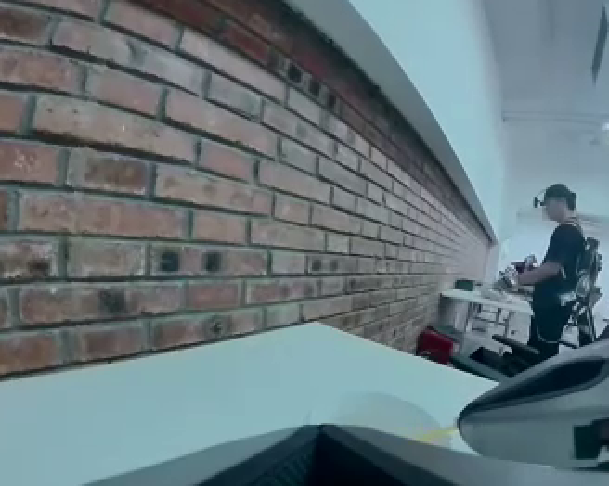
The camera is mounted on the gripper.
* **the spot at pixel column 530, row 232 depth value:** 128 inches
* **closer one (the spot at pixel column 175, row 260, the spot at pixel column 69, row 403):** the spot at pixel column 69, row 403
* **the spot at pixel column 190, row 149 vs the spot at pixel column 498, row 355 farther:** the spot at pixel column 498, row 355
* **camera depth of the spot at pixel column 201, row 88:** 17 inches
